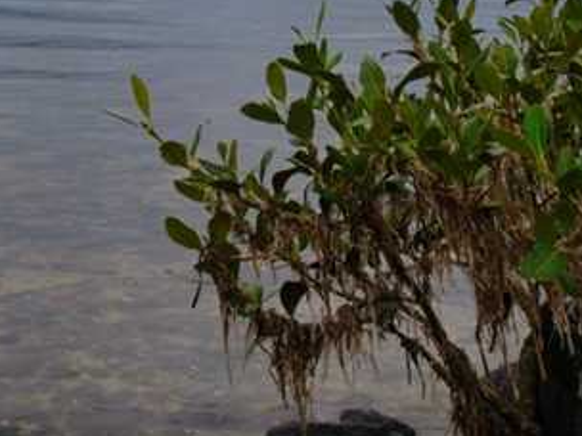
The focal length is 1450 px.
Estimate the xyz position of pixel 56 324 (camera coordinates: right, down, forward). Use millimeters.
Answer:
(-1379, 624, 8549)

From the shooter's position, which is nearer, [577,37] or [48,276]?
[577,37]

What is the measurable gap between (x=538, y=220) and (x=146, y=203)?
7.51 meters

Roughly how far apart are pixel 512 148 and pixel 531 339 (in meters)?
1.15

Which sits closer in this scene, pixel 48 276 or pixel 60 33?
pixel 48 276

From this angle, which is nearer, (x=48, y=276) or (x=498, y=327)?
(x=498, y=327)

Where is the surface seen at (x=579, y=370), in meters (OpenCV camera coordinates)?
(1.07, 0.56, 5.58)

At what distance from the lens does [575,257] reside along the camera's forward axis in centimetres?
415

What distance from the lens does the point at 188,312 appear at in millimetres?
8907

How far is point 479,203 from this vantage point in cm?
443

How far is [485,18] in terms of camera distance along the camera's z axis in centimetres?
2487

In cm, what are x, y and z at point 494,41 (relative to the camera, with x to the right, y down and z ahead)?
(72, -63, 515)

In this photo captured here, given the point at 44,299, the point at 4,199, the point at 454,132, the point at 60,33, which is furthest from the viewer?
the point at 60,33

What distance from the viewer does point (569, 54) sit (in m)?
4.87

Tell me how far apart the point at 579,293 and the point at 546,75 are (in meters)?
0.92

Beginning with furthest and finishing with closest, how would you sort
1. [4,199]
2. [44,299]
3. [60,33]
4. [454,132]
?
[60,33] > [4,199] > [44,299] > [454,132]

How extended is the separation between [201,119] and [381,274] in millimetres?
9699

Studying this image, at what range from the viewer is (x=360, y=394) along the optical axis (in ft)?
25.2

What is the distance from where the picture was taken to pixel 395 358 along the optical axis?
8.30 m

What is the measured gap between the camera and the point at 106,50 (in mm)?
20627

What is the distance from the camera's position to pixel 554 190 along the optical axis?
4361mm

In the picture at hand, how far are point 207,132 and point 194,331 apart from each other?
5489 mm

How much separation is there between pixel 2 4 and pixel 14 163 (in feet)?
52.8
